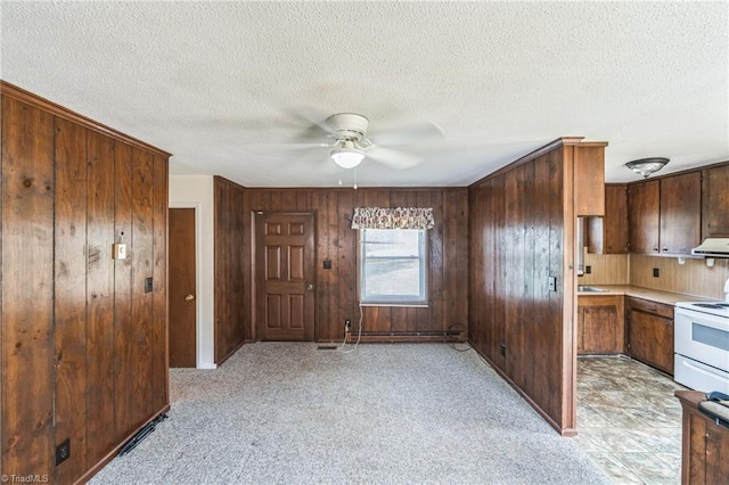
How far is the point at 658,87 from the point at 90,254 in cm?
348

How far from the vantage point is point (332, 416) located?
2.87 m

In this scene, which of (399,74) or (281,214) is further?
(281,214)

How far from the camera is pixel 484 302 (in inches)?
170

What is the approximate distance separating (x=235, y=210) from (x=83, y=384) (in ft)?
9.53

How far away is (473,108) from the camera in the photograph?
1916 mm

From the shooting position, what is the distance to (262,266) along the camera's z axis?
196 inches

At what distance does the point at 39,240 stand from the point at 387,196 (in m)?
3.88

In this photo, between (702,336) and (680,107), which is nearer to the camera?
(680,107)

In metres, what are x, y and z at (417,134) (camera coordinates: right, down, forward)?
(0.39, -0.80, 2.40)

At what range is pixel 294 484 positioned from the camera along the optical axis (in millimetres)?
2062

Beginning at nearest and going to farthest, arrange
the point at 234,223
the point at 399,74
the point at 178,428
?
1. the point at 399,74
2. the point at 178,428
3. the point at 234,223

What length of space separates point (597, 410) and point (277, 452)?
9.35 ft

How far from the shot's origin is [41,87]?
5.44ft

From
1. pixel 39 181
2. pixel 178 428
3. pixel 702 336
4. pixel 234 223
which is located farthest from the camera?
pixel 234 223

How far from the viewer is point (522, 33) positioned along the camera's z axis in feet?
4.00

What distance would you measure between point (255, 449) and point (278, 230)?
3.15m

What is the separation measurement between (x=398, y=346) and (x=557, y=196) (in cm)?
311

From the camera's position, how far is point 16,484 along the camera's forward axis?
168 centimetres

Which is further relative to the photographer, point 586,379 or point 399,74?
point 586,379

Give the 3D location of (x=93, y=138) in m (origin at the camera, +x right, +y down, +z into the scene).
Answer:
(-1.84, -0.71, 2.19)

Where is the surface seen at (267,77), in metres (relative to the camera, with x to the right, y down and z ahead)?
(-0.46, -0.78, 1.54)

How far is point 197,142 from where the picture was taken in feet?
8.64
